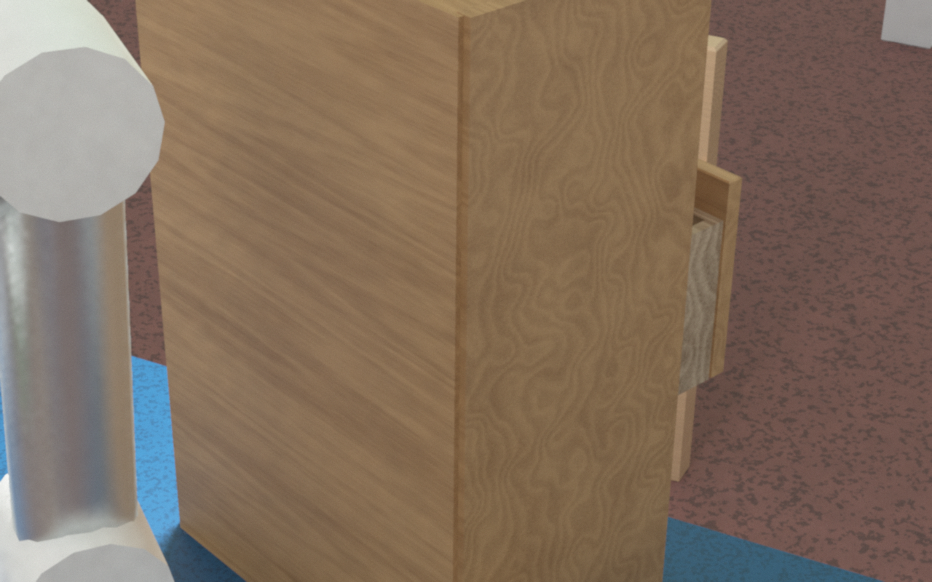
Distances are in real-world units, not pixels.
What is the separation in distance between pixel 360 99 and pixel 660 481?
346mm

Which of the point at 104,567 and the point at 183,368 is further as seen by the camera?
the point at 183,368

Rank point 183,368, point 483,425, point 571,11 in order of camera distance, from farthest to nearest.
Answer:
point 183,368, point 483,425, point 571,11

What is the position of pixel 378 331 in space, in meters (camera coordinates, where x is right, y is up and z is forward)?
(-0.050, -0.023, 1.016)

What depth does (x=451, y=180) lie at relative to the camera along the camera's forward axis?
0.918 metres

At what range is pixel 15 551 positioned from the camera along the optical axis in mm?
1044

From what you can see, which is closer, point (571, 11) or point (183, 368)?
point (571, 11)

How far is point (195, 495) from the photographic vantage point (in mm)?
1264

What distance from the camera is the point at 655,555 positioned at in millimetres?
1177

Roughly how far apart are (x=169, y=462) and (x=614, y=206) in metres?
0.513

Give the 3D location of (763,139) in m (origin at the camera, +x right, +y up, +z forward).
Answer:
(0.595, 0.303, 3.581)

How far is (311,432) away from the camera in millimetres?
1112

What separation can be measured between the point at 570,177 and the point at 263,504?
0.357 metres

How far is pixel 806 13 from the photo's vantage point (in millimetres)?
4186

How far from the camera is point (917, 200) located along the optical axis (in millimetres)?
3355

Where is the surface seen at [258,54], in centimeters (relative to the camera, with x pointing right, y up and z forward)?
(-11.7, 13.4, 101.5)

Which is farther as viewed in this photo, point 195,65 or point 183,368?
point 183,368

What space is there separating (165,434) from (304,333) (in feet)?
1.191

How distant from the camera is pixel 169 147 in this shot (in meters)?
1.128

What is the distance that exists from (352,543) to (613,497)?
6.50 inches

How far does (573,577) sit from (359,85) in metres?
0.357

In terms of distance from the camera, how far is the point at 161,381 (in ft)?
4.819

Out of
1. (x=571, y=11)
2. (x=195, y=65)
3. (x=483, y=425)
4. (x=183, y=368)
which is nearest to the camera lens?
(x=571, y=11)
